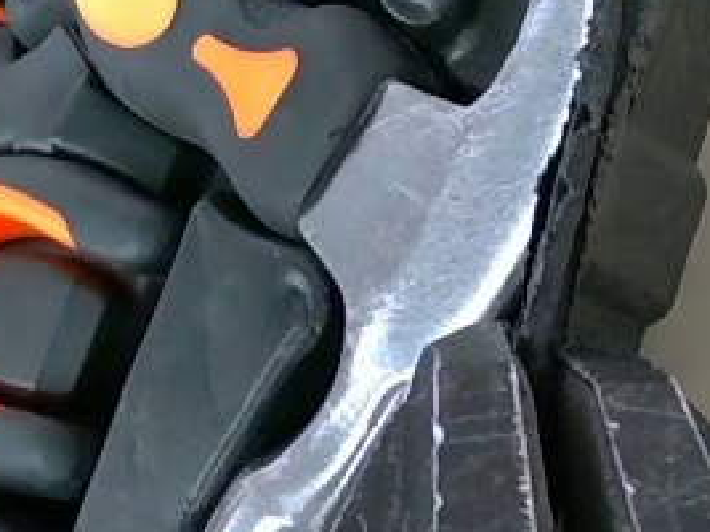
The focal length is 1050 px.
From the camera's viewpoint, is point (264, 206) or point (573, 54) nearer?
point (573, 54)

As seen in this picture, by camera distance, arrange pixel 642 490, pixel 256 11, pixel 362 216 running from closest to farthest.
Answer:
1. pixel 642 490
2. pixel 362 216
3. pixel 256 11

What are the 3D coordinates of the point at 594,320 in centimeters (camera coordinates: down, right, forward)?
(0.5, 2.3, 10.1)

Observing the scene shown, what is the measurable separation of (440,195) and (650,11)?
0.094 ft

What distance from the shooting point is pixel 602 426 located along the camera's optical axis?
0.078m

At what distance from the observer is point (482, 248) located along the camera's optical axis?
10.7cm

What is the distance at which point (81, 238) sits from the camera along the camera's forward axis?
15.7cm

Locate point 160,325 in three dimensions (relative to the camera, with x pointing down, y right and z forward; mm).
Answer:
(8, -25, 140)

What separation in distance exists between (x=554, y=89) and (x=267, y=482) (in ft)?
0.173

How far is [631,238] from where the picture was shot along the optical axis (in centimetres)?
10.2

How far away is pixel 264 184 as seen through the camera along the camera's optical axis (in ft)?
0.437

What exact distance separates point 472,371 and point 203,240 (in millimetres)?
61

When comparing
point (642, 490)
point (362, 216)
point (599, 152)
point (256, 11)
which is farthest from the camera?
point (256, 11)

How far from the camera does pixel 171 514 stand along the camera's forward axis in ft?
0.421

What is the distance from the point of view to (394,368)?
0.111m

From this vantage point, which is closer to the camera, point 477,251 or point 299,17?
point 477,251

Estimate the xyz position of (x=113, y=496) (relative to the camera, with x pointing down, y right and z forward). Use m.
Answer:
(0.030, -0.031, 0.137)

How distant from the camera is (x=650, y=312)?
107 mm

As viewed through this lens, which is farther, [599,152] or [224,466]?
[224,466]

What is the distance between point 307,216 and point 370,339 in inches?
0.78

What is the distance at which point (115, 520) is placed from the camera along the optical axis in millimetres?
136

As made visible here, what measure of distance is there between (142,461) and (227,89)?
49 millimetres
